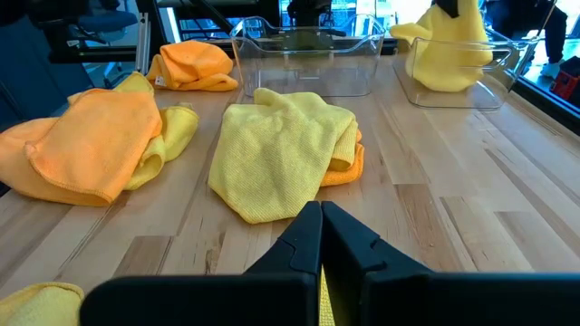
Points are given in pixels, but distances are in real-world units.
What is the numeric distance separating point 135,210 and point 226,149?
0.12 m

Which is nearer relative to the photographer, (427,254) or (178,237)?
(427,254)

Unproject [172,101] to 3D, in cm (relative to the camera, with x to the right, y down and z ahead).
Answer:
(-22.4, -11.3, 53.1)

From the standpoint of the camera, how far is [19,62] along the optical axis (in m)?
1.26

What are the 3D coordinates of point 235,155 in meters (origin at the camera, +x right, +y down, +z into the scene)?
(-0.067, -0.009, 0.323)

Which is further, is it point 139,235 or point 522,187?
point 522,187

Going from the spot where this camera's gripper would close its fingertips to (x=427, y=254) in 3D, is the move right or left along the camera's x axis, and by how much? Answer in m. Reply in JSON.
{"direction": "right", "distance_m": 0.106}

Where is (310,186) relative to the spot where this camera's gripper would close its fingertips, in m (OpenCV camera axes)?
(0.004, 0.004, 0.190)

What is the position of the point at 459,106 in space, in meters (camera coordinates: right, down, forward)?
(0.267, -0.095, 0.481)

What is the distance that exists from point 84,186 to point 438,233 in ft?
1.19

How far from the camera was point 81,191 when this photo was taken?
1.006 feet

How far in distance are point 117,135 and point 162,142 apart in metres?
0.05

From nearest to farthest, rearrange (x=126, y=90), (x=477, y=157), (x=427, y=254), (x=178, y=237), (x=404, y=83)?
(x=427, y=254) < (x=178, y=237) < (x=477, y=157) < (x=126, y=90) < (x=404, y=83)

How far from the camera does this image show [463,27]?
49.4cm

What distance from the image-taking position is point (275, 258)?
6.4 centimetres

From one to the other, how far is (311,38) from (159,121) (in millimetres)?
300

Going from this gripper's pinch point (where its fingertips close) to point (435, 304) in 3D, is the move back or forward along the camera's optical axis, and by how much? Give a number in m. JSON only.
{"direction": "back", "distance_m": 0.074}

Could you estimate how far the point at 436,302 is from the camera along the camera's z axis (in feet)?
0.12

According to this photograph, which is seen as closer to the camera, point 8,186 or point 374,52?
point 8,186

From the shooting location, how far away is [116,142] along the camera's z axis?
344 mm

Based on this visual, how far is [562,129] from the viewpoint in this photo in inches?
16.33

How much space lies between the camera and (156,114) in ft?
1.26

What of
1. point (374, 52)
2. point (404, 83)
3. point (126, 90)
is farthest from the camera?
point (404, 83)

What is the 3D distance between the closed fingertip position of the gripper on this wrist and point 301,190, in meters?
0.19

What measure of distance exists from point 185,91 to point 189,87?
0.01m

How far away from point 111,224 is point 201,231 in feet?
0.32

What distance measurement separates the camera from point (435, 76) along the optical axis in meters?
0.47
